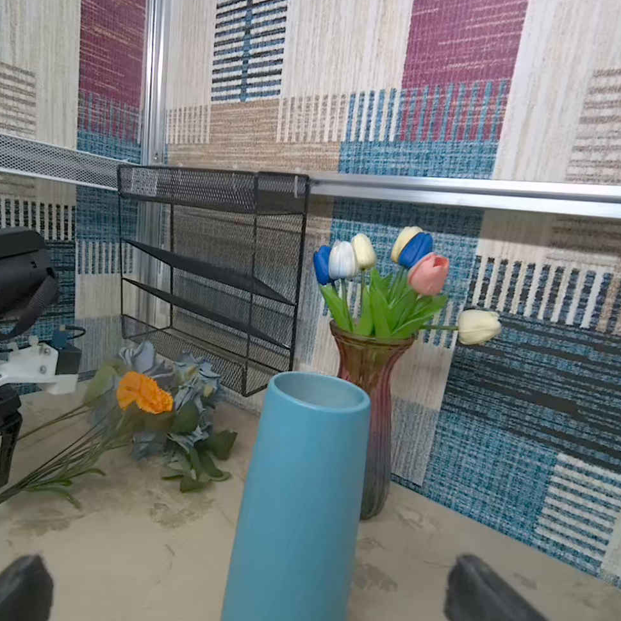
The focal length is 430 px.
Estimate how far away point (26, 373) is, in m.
0.420
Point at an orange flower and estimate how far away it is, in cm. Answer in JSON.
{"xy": [141, 390], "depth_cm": 56.2}
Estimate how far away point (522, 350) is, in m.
0.543
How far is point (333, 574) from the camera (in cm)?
29.8
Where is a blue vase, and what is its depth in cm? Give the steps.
Position in the image: (295, 543)
Endpoints: (236, 529), (355, 546)
Apparent span = sqrt((355 - 236)^2 + (546 - 529)^2) = 120 px
True span: about 8.4 cm
Distance from the camera = focal length * true span / apparent span = 430 * 8.4 / 120 = 30.1 cm
